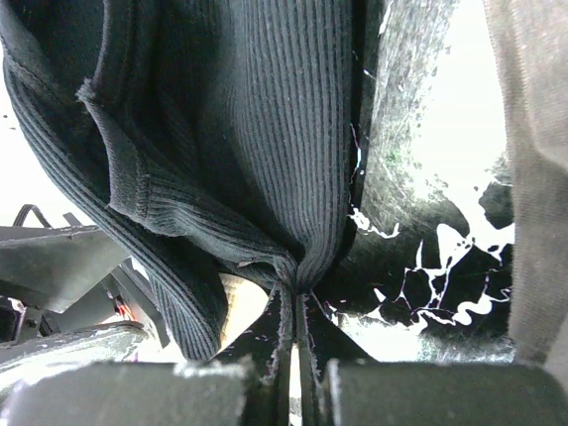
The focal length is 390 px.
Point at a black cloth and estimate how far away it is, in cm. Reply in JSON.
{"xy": [188, 121], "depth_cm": 12.8}
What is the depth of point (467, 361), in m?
0.107
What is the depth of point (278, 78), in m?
0.098
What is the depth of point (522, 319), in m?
0.066
